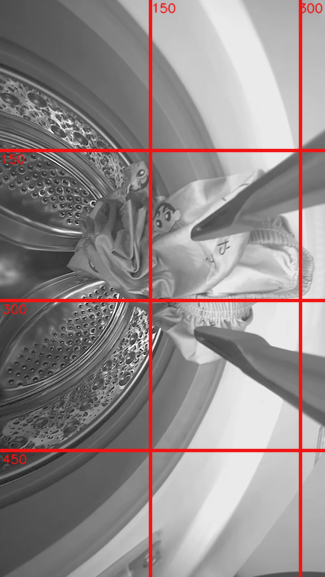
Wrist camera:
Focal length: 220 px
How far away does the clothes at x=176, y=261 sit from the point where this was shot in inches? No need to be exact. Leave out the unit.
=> 7
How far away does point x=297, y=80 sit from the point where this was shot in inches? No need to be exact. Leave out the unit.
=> 8
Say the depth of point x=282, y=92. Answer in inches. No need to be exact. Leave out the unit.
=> 8
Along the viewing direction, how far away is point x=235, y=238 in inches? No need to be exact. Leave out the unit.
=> 6
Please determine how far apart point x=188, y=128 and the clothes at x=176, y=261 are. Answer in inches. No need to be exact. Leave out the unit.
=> 4
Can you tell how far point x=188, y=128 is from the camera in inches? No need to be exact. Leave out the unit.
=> 6
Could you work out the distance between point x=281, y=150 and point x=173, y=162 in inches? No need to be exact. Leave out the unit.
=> 4
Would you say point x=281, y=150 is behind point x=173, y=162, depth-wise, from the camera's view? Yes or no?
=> yes
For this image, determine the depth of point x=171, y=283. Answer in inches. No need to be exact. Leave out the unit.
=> 7
